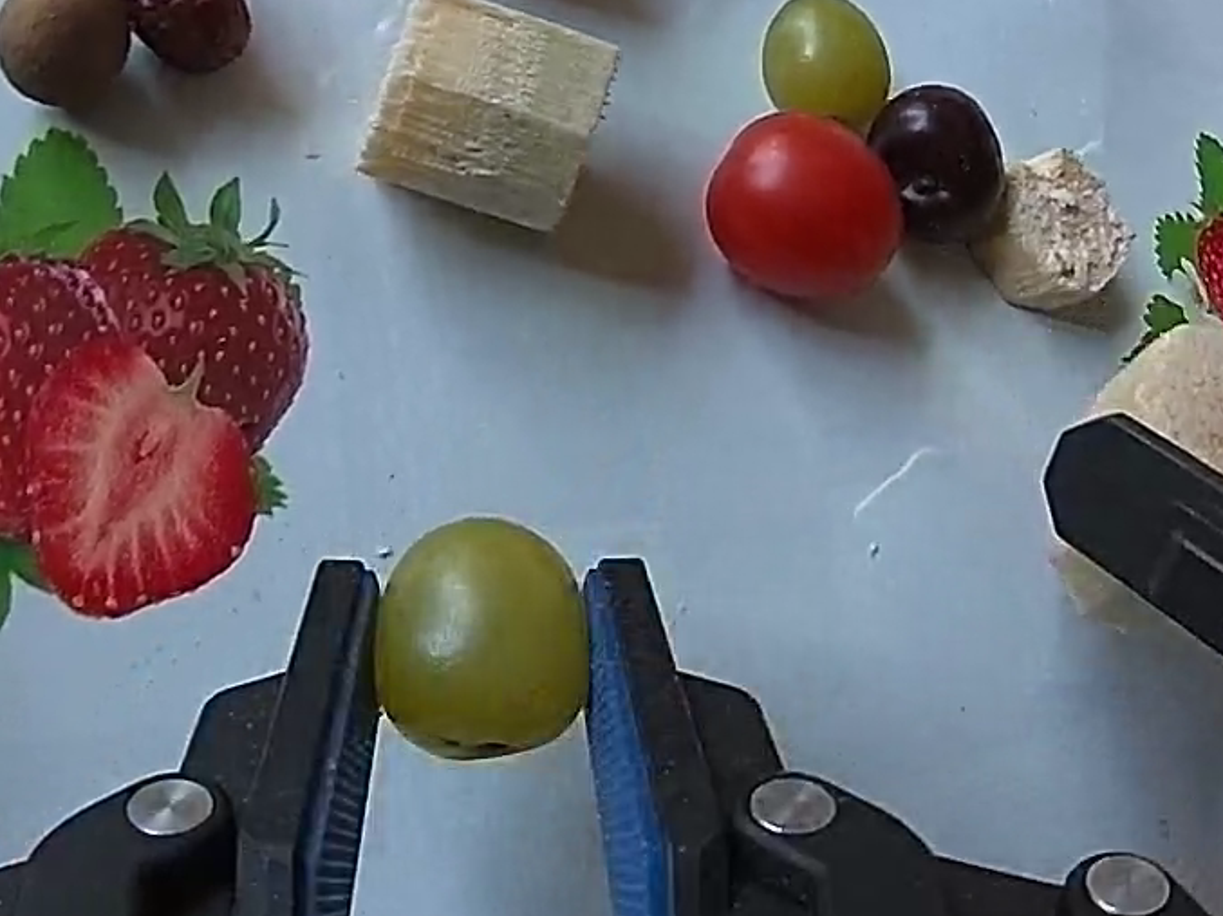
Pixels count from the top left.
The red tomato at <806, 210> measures 3.2 centimetres across.
